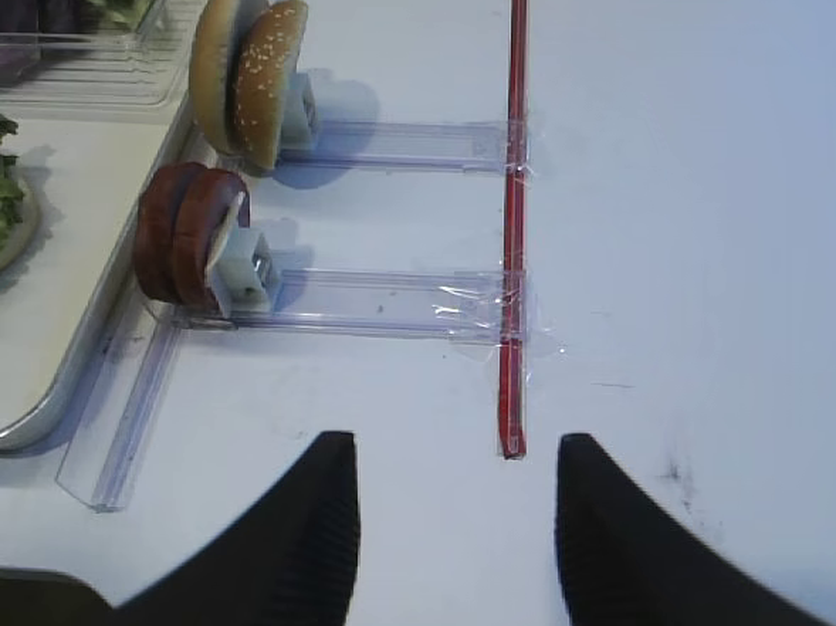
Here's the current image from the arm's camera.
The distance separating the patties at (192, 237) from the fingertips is 0.22 metres.
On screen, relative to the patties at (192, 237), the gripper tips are lower.
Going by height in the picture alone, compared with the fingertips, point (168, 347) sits higher.
